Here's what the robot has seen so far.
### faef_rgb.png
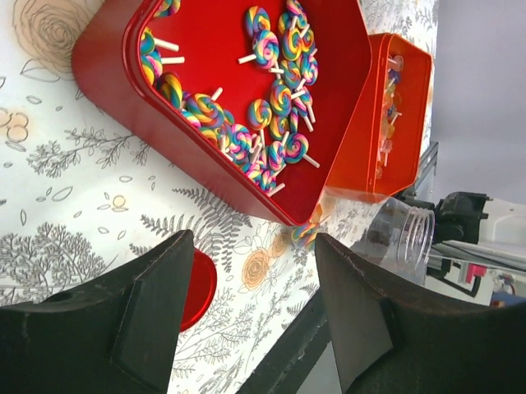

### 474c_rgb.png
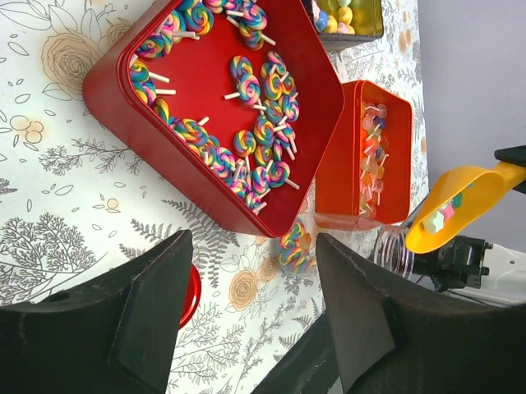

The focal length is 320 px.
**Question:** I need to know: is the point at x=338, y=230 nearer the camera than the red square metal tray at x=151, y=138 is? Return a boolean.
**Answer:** False

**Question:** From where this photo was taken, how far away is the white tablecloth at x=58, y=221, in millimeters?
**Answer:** 202

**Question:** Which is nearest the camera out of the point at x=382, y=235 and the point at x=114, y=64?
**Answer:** point at x=114, y=64

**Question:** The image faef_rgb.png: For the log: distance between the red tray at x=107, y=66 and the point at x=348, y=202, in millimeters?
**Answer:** 246

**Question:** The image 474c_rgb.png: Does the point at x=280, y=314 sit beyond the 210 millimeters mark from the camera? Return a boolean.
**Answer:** True

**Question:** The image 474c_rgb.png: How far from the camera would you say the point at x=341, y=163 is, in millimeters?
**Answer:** 386

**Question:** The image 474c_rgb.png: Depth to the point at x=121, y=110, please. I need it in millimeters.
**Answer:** 190

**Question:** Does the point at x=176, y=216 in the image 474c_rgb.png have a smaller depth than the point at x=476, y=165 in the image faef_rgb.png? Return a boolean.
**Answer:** True

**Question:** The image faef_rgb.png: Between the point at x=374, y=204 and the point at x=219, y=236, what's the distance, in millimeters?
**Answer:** 146

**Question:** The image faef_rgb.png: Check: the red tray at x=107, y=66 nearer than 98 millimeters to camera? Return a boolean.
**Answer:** False

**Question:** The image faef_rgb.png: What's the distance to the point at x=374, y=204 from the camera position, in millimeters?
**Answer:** 297

